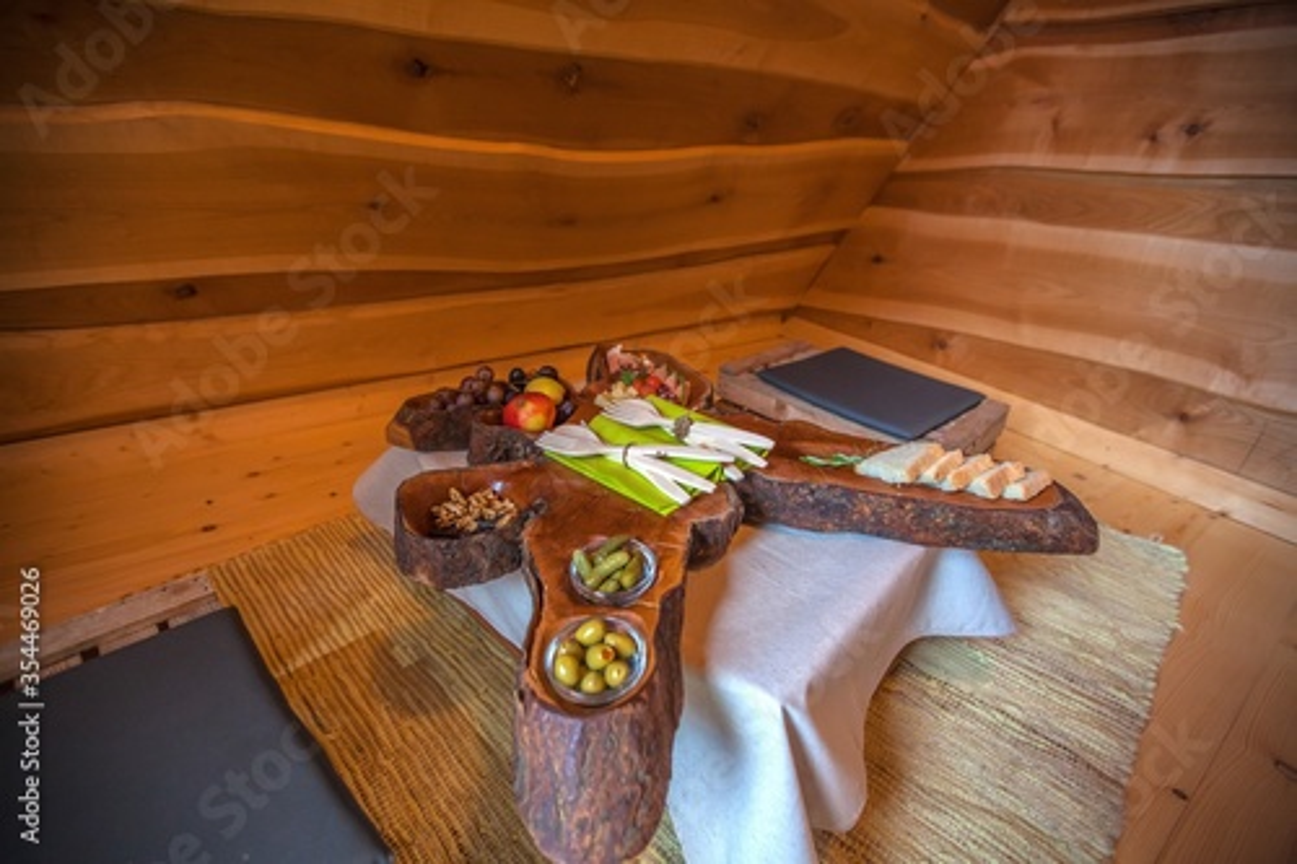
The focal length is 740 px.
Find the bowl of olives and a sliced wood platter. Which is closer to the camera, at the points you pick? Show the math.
Bowl of olives: pixel (595, 660), depth ≈ 70.0 cm
Sliced wood platter: pixel (566, 509), depth ≈ 90.5 cm
Comparison: 70.0 < 90.5
Closer to the camera: bowl of olives
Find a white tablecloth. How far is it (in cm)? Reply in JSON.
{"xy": [769, 668], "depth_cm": 80.9}
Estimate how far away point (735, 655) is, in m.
0.819
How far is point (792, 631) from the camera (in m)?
0.852
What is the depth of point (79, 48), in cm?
98.1
